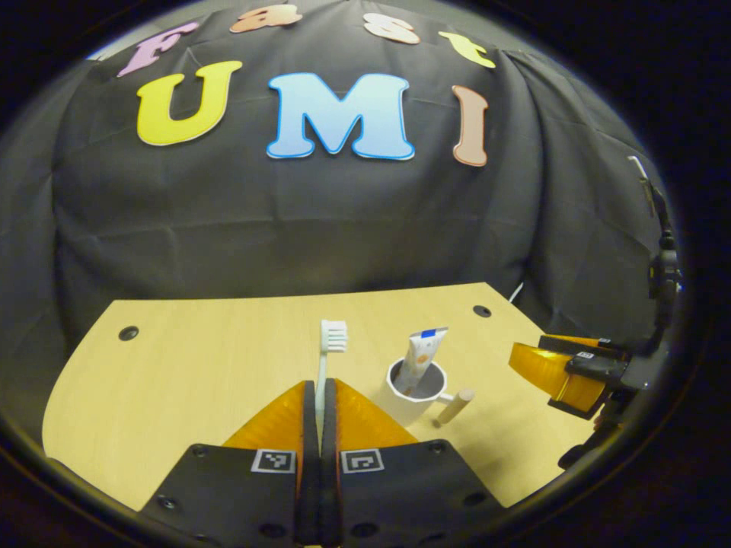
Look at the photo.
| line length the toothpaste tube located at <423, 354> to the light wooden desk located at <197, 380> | 0.368 metres |
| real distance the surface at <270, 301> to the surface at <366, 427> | 0.549 metres |
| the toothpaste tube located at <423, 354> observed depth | 0.273 metres |
